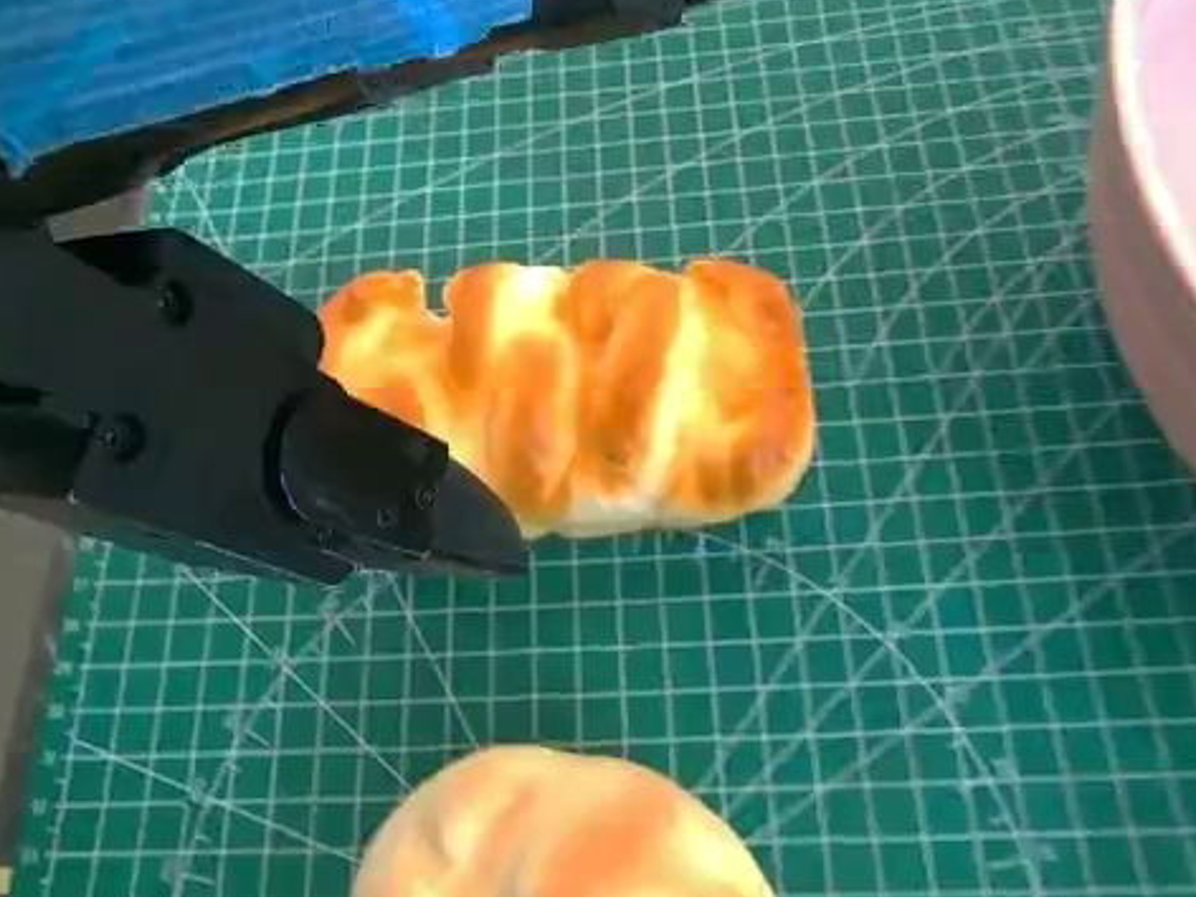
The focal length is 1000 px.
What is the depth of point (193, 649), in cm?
23.0
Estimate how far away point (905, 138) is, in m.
0.270
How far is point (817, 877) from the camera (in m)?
0.193
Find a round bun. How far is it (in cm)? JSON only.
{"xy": [556, 839], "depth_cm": 16.8}
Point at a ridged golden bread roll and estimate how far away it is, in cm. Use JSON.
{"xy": [573, 388], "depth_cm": 20.3}
